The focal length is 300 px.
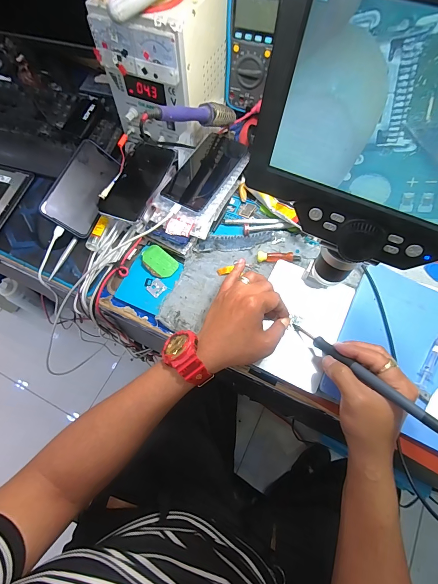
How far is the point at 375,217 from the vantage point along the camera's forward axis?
0.20 m

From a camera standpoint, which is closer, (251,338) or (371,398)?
(371,398)

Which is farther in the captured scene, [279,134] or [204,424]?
[204,424]

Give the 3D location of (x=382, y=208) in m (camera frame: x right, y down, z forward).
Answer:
(0.104, -0.052, 0.193)

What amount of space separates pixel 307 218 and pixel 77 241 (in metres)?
0.41

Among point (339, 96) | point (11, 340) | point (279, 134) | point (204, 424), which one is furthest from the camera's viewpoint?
point (11, 340)

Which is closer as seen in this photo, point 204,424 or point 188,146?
point 188,146

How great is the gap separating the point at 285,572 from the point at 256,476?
1.974 feet

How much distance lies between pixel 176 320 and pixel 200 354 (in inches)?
3.65

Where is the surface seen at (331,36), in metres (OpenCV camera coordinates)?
(0.055, -0.124, 0.152)

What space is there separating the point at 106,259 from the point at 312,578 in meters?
0.59

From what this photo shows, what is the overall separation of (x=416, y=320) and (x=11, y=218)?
67.3 cm

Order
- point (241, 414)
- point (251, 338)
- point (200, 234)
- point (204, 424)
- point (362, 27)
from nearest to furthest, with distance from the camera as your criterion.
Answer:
point (362, 27) < point (251, 338) < point (200, 234) < point (204, 424) < point (241, 414)

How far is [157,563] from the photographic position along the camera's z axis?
327 millimetres

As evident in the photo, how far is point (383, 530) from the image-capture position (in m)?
0.29

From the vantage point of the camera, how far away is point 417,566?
90.7cm

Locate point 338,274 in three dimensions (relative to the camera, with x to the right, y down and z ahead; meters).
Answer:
(0.114, -0.016, 0.285)

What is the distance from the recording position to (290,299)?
0.43 meters

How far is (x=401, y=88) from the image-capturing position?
0.15 meters

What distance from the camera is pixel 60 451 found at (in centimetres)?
32.5

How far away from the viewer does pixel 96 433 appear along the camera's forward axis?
33.0 cm

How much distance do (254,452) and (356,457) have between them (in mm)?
837

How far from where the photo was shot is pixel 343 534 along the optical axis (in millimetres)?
324
